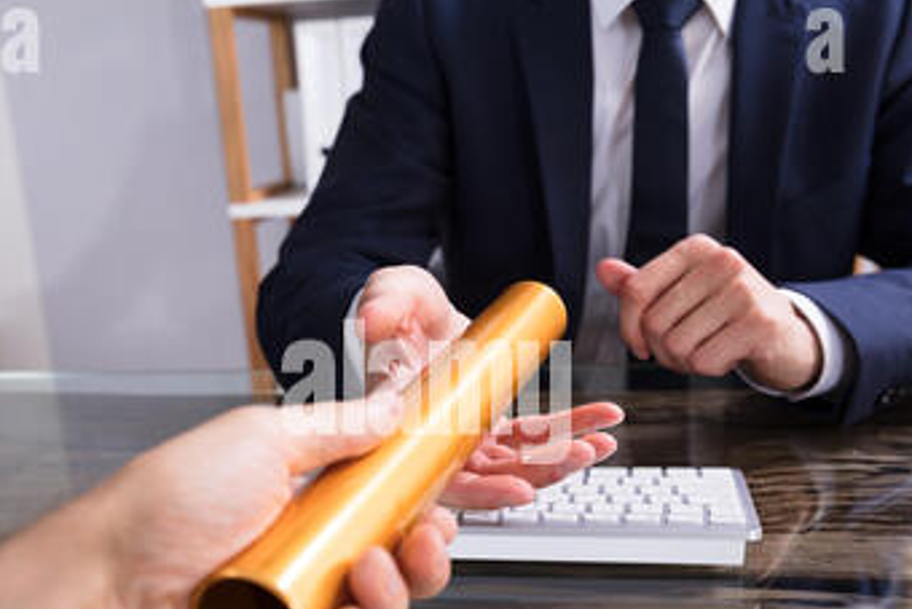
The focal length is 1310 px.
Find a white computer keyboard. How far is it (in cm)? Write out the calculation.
Pixel: (620, 519)
Endpoints: (457, 535), (755, 511)
Size in pixels = sqrt((755 - 457)^2 + (535 - 511)^2) = 299 px
Real size ≈ 22.0 cm
Depth = focal length * real size / size in pixels = 1310 * 22.0 / 299 = 96.4 cm
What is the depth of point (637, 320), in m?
1.239
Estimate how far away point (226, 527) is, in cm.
77.9
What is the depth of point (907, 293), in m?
1.345
